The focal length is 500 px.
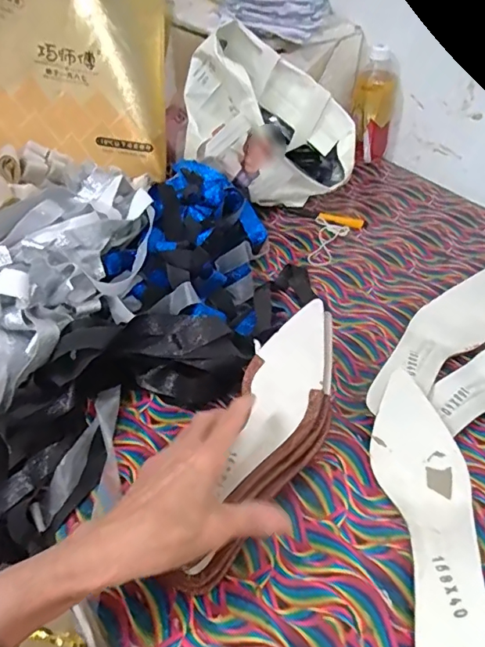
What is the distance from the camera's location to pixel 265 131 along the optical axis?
0.804 m

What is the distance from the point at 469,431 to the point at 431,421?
0.204ft

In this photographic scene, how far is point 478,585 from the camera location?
1.202 ft

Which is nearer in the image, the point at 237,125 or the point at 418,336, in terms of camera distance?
the point at 418,336

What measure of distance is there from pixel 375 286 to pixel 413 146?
38.1 centimetres

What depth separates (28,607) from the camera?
29.0 centimetres

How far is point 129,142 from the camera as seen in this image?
815mm

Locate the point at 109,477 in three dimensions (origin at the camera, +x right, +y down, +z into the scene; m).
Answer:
(-0.119, 0.138, 0.447)

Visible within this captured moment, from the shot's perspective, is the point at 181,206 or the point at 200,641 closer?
the point at 200,641

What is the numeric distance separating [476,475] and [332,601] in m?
0.179

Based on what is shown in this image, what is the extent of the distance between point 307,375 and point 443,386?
15.5 centimetres

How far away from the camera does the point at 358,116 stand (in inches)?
34.49

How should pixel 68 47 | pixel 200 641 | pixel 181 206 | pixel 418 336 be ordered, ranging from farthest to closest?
pixel 68 47
pixel 181 206
pixel 418 336
pixel 200 641

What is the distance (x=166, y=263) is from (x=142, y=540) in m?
0.332

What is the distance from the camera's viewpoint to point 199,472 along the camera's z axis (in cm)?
34.3

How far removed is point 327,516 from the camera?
0.425 meters

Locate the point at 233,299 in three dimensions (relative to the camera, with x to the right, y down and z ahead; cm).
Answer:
(-1.1, -2.9, 60.3)

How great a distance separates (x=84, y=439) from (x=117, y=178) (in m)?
0.309

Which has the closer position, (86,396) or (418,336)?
(86,396)

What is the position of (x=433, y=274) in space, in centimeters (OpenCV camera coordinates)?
(26.2, -6.7, 68.3)

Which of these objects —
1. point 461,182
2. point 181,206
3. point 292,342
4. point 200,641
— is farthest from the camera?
point 461,182

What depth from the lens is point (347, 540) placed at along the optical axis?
410 millimetres

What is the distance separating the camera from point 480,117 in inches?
30.88
